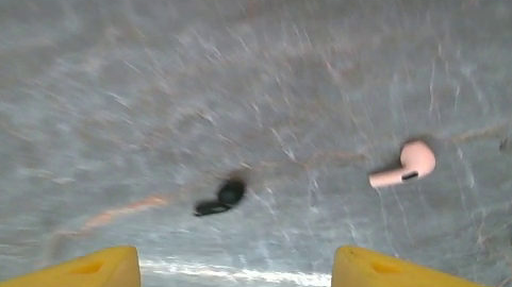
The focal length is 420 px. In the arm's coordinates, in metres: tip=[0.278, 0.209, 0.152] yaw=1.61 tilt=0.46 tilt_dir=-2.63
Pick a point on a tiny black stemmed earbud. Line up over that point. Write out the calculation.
Tiny black stemmed earbud: pixel (221, 197)
Going straight down, the gripper lands at: (289, 164)
Gap right in the image ≈ -0.036 m
Gap up in the image ≈ -0.018 m
Image right, in the arm's axes = (cos(yaw), sin(yaw)) = (cos(1.61), sin(1.61)) = (-0.039, 0.999)
Image up, in the arm's axes = (-sin(yaw), cos(yaw)) = (-0.999, -0.039)
Move = gap right × image right + gap up × image up = -0.036 × (-0.039, 0.999) + (-0.018) × (-0.999, -0.039) = (0.019, -0.035) m
Goal = tip + move = (0.278, 0.209) + (0.019, -0.035) = (0.297, 0.174) m
Distance to move = √(0.019² + (-0.035)²) = 0.040 m
Lined up already (within 0.02 m)? 0.040 ≥ 0.02, so no
